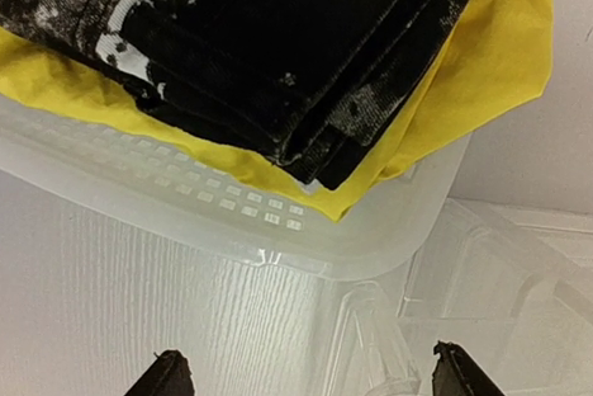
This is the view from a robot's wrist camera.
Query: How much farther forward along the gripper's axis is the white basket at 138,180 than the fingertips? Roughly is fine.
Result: Approximately 95 millimeters
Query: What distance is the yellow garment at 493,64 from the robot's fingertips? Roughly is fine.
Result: Approximately 117 millimeters
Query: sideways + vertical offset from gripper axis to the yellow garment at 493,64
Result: 65 millimeters right; 53 millimeters up
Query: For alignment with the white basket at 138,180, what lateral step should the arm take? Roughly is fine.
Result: 74 millimeters left
